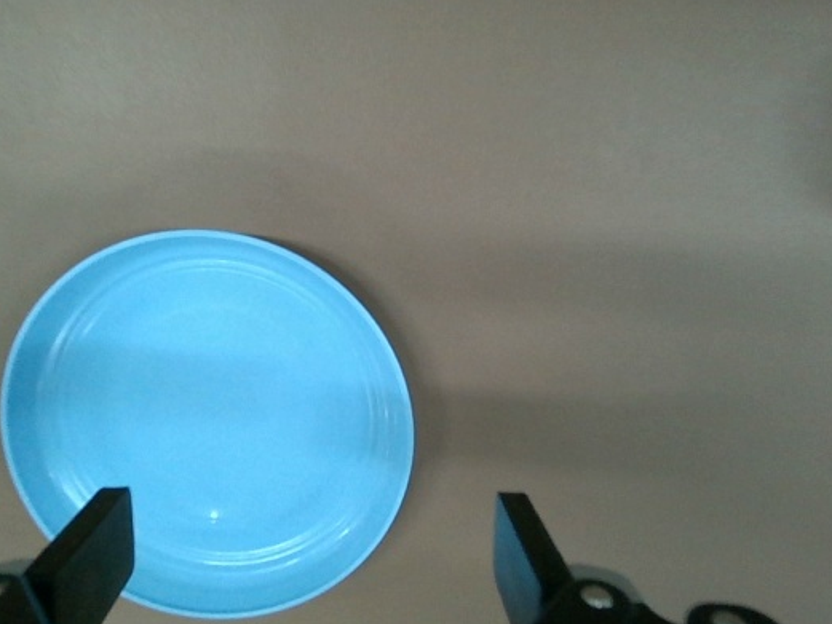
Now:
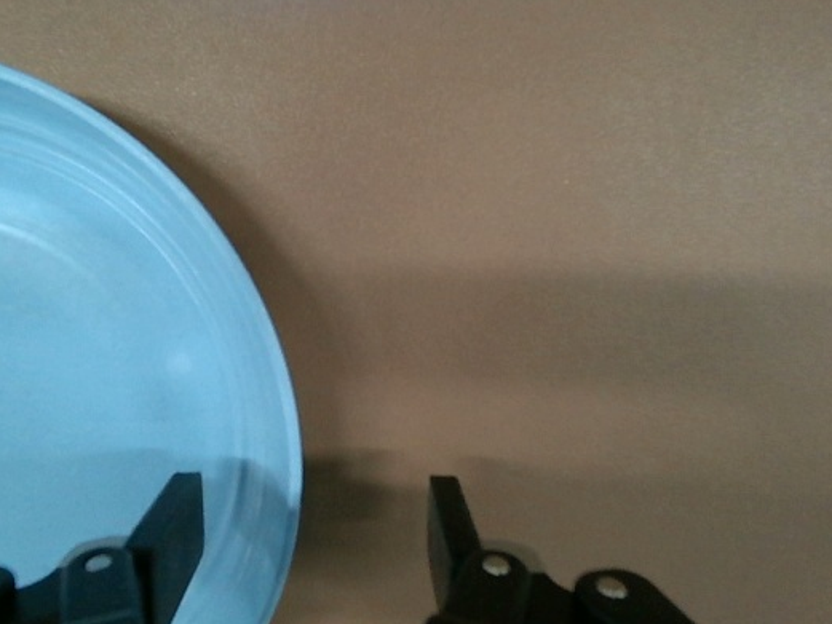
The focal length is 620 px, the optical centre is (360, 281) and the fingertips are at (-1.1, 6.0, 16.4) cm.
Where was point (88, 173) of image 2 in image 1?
[286, 280]
